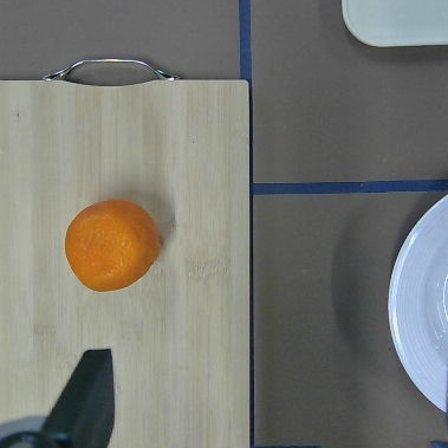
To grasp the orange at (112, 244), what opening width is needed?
Around 7.4cm
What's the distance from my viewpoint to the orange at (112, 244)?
Around 41.8cm
